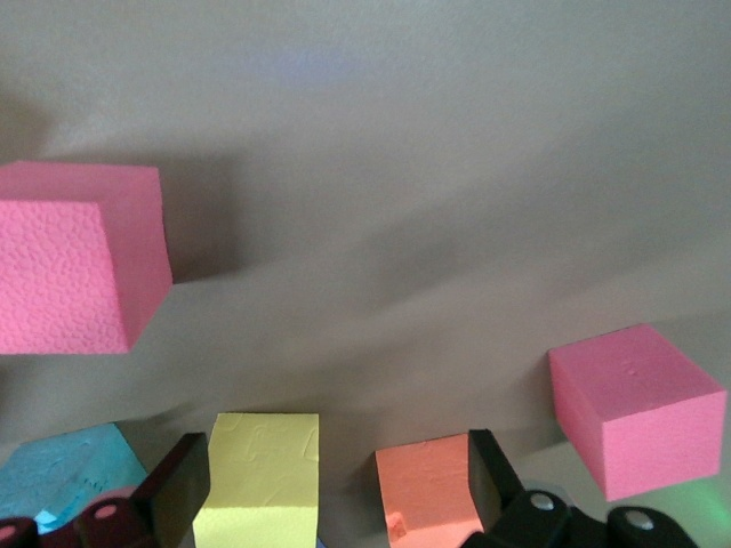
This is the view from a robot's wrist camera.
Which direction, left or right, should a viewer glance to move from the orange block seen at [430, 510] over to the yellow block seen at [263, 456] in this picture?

left

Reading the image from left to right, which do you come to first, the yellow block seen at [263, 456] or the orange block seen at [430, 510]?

the yellow block

